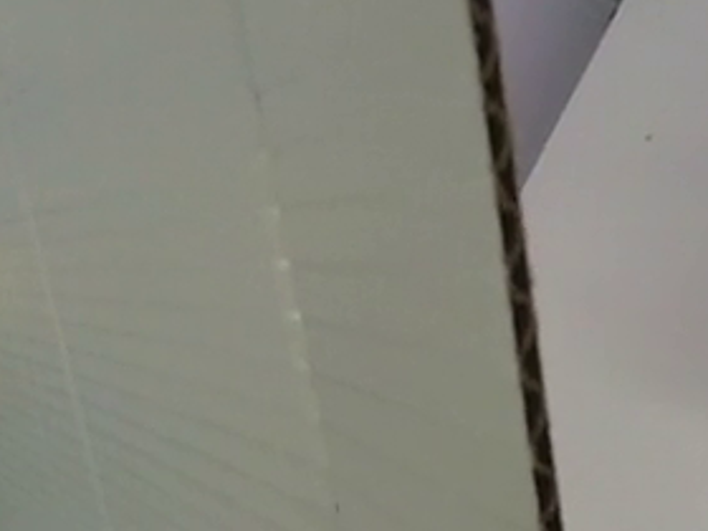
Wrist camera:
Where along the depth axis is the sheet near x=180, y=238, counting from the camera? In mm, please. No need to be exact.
107 millimeters

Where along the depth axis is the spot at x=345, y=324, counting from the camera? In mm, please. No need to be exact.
79 millimeters

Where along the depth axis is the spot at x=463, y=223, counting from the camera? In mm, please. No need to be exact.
63 millimeters

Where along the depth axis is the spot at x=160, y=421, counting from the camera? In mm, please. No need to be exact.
127 millimeters

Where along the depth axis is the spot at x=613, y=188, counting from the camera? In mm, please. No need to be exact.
639 millimeters

